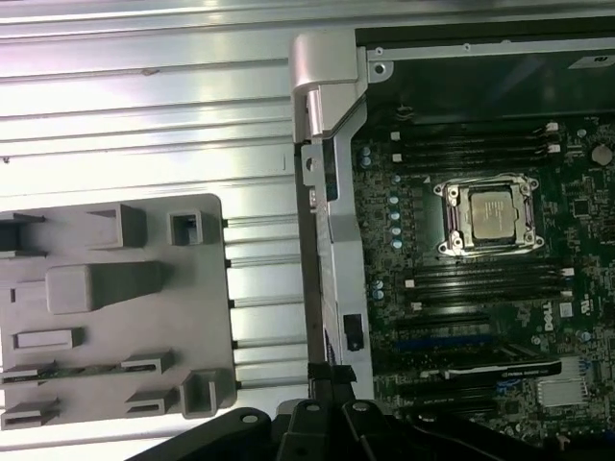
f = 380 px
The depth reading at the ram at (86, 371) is 35.2 centimeters.
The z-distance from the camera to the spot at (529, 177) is 36.2 centimeters.
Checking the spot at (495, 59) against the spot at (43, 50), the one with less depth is the spot at (495, 59).
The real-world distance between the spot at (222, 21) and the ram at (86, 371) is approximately 36.6 centimeters.
